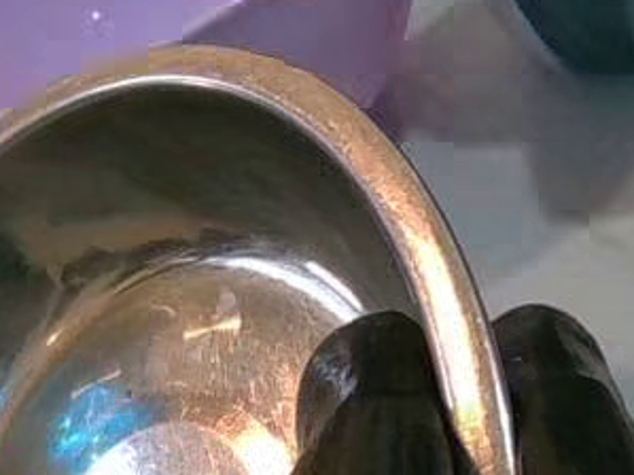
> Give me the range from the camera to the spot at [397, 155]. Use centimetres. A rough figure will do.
Around 9cm.
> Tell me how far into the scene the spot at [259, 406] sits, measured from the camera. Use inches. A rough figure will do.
Approximately 5in.
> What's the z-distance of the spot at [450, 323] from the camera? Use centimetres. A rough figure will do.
Roughly 8cm.
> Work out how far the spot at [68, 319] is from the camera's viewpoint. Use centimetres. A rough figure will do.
About 16cm from the camera.
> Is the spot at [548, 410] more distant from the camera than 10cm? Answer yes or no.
No.
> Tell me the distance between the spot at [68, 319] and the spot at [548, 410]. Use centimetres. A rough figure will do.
That's roughly 12cm.
